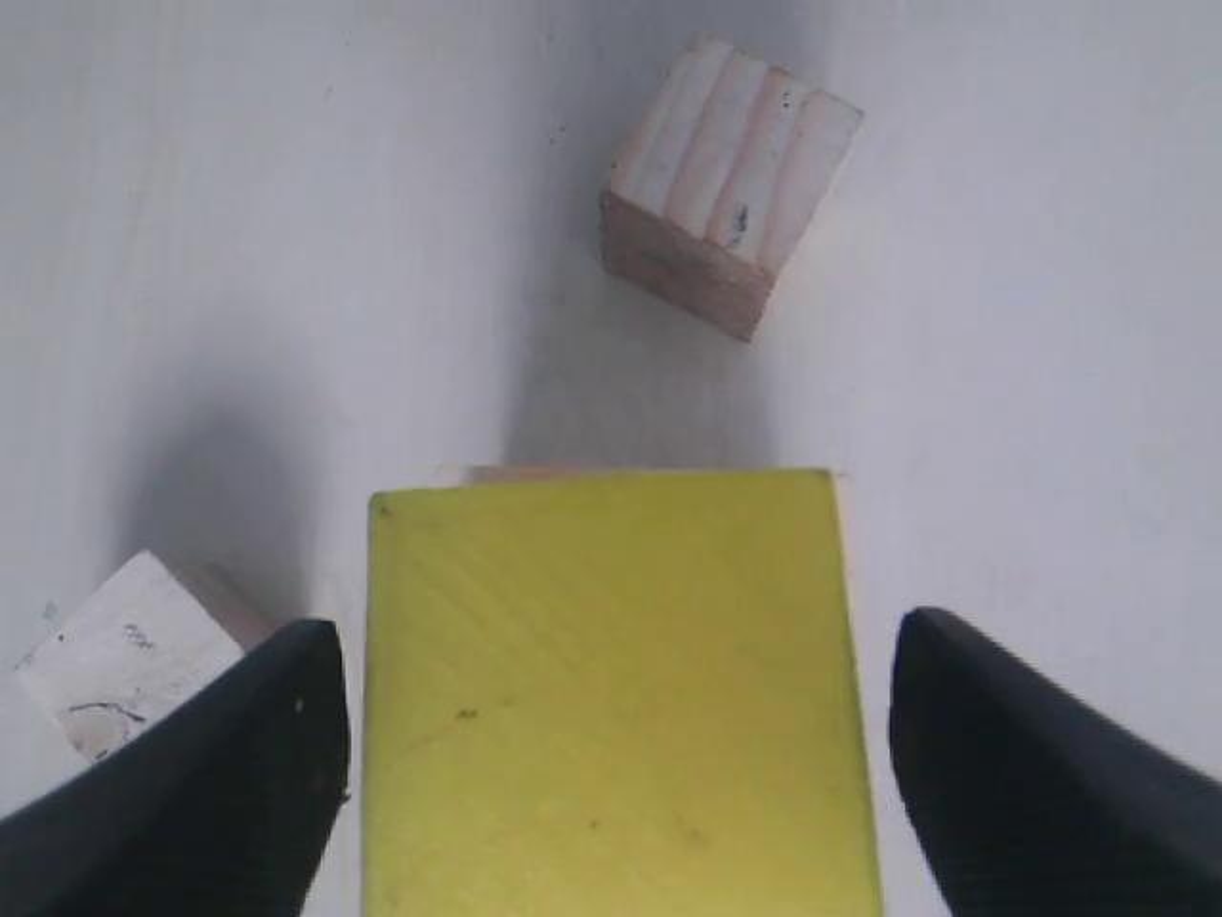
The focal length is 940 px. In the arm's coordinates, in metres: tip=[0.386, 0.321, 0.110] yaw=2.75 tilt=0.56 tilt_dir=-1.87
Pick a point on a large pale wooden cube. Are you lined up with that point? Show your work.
Large pale wooden cube: at (718, 182)
Where the gripper would land: (621, 684)
Offset right in the image ≈ 0.021 m
Offset up in the image ≈ 0.115 m
Image right, in the arm's axes = (cos(yaw), sin(yaw)) = (cos(2.75), sin(2.75)) = (-0.924, 0.382)
Image up, in the arm's axes = (-sin(yaw), cos(yaw)) = (-0.382, -0.924)
Move = offset right × image right + offset up × image up = 0.021 × (-0.924, 0.382) + 0.115 × (-0.382, -0.924) = (-0.063, -0.098) m
New position = tip + move = (0.386, 0.321) + (-0.063, -0.098) = (0.323, 0.223) m
Distance to move = √((-0.063)² + (-0.098)²) = 0.117 m
Lined up (within 0.02 m)? 0.117 ≥ 0.02, so no
